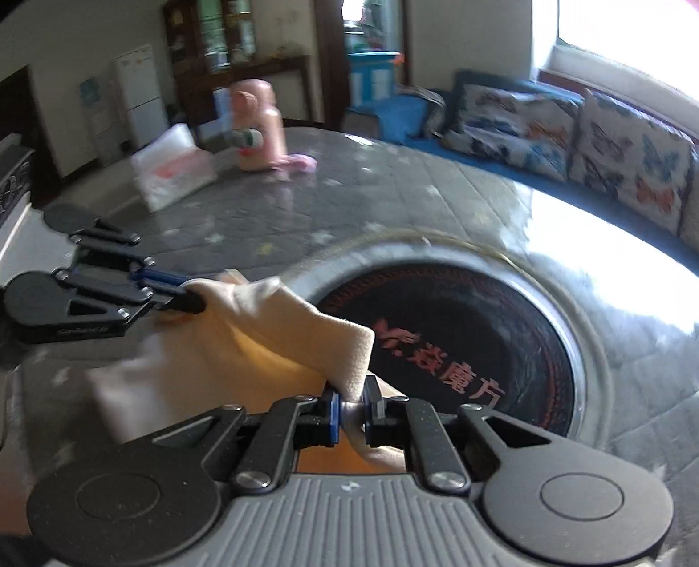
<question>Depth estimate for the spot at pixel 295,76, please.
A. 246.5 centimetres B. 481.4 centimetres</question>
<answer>A.</answer>
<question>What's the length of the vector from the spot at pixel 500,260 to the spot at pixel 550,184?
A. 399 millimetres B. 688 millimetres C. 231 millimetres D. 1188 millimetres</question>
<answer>D.</answer>
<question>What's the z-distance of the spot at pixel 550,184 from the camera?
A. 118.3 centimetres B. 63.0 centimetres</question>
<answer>A.</answer>
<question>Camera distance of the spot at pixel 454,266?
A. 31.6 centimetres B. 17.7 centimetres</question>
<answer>A.</answer>
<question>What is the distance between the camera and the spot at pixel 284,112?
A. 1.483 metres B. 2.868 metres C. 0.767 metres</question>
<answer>B.</answer>
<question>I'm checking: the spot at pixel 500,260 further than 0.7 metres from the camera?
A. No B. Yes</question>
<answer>A.</answer>
